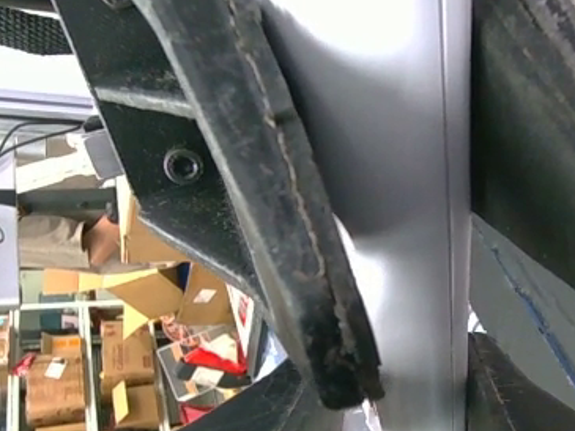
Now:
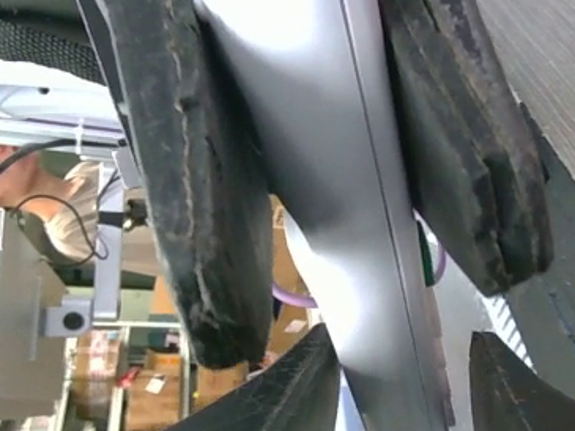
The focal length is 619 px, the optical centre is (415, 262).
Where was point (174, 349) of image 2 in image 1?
[72, 330]
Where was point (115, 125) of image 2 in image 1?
[4, 94]
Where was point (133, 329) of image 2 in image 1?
[22, 312]
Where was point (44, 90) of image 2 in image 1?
out of view
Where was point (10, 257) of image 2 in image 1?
out of view
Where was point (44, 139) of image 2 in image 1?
out of view
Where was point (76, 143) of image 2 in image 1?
out of view
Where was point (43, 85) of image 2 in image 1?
out of view
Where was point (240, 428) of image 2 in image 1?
on the gripper
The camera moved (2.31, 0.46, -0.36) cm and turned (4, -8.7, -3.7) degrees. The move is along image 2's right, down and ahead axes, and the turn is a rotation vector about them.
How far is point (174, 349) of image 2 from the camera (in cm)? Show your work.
Match in image 1: (72, 330)
Lens distortion: small
Corrected for the turn = (72, 330) rotated by (-4, 8.7, 3.7) degrees = (179, 350)
Shift in x = 179 - 174 = 5 px, too small to triangulate
Depth ≈ 403.5 cm
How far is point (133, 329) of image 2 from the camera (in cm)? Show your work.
Match in image 1: (22, 312)
Lens distortion: small
Corrected for the turn = (22, 312) rotated by (-4, 8.7, 3.7) degrees = (138, 329)
Shift in x = 138 - 133 = 5 px, too small to triangulate
Depth ≈ 407.1 cm
